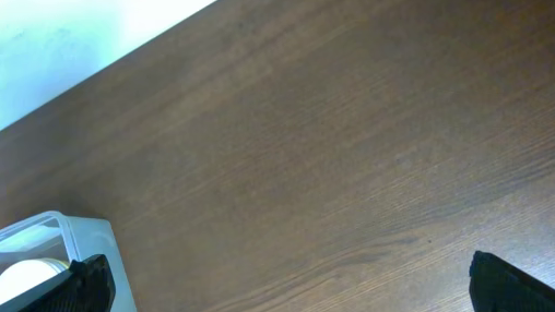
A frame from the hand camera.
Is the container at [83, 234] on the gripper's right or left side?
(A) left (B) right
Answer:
A
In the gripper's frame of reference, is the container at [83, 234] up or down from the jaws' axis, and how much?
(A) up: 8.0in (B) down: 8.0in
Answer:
B
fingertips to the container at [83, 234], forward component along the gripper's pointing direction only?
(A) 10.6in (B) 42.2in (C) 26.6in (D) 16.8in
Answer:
A
